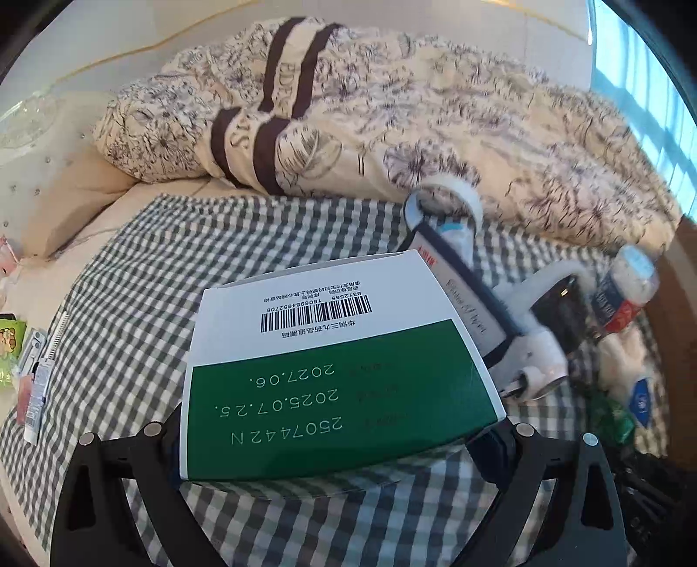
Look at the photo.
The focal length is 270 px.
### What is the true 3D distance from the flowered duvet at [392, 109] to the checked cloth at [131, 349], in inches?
20.1 in

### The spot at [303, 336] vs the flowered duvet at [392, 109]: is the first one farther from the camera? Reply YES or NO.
NO

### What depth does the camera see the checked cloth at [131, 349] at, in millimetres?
200 mm

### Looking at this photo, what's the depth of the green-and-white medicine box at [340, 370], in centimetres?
7.6 cm

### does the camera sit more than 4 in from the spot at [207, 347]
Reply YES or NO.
NO

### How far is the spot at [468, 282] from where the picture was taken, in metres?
0.146 m

